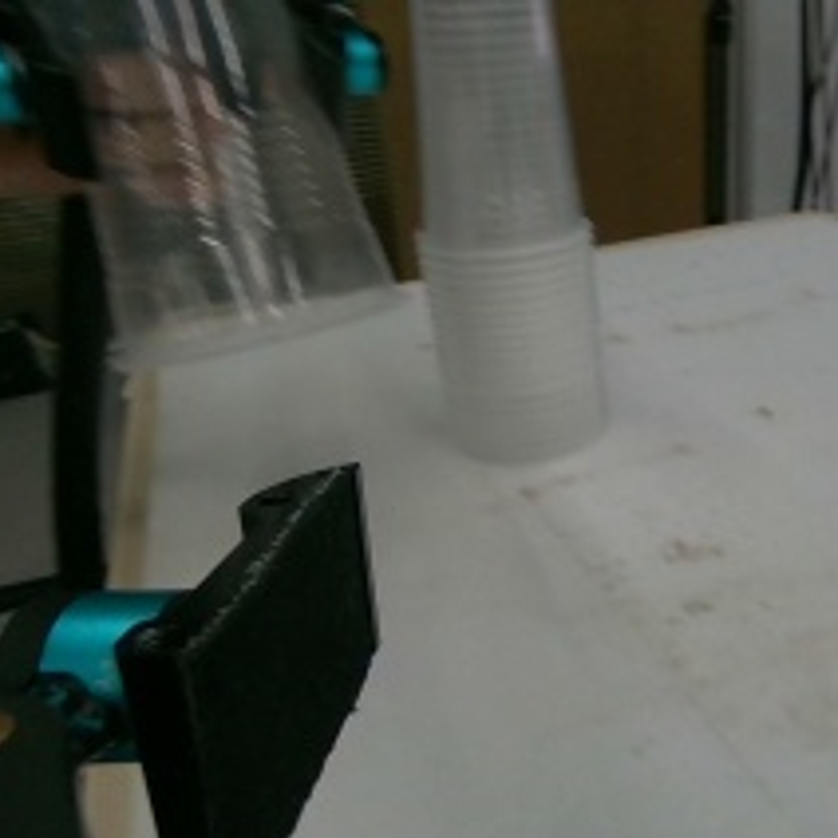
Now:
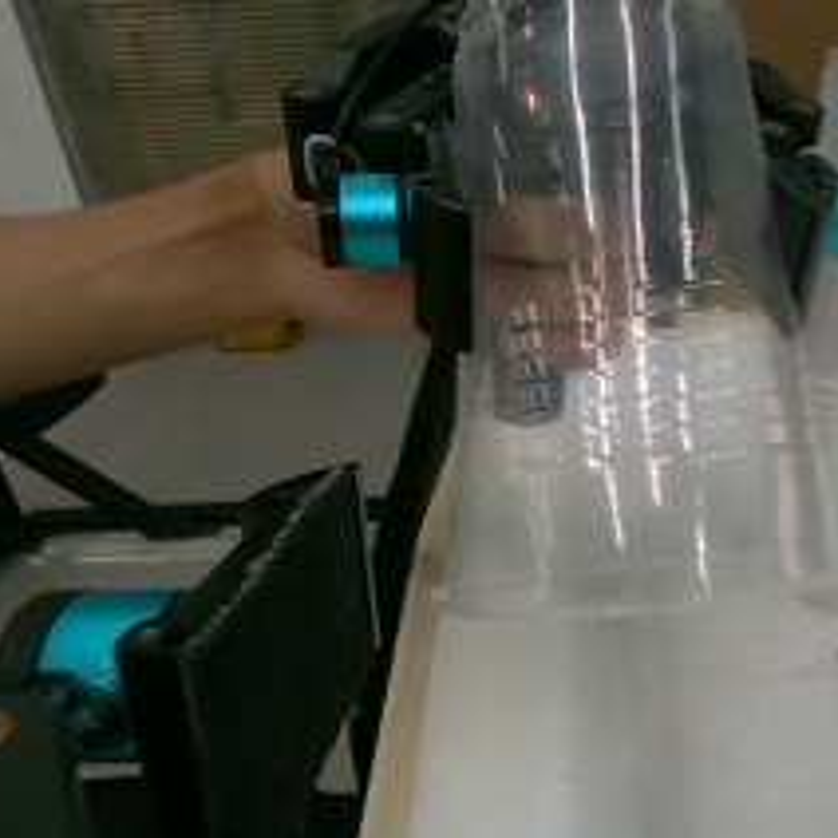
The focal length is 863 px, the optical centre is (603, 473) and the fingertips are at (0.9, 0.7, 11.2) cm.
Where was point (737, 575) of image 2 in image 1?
[323, 294]
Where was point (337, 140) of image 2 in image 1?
out of view
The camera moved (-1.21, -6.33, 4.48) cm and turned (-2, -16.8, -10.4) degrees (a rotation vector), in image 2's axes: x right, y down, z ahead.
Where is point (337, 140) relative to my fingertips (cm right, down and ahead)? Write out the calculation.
Same point in image 1: out of view, so can't triangulate
Depth: about 15.7 cm
Right of the camera = (x - centre x) * depth / focal length = (337 - 603) * 15.7 / 863 = -4.8 cm
Down from the camera = (y - centre y) * depth / focal length = (140 - 473) * 15.7 / 863 = -6.1 cm
From the fingertips = (right, down, depth) - fingertips = (-4.8, -6.1, 15.7) - (0.9, 0.7, 11.2) = (-5.7, -6.8, 4.5) cm
Would closing now pinch that exact spot? no
